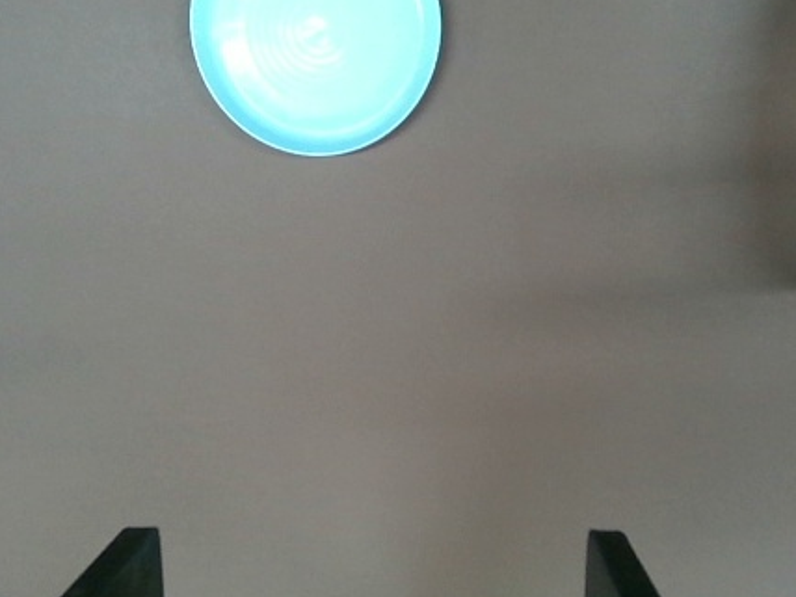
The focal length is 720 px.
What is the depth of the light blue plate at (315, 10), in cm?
53.1
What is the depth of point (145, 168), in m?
0.575
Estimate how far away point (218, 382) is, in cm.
62.3
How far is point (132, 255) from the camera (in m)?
0.595
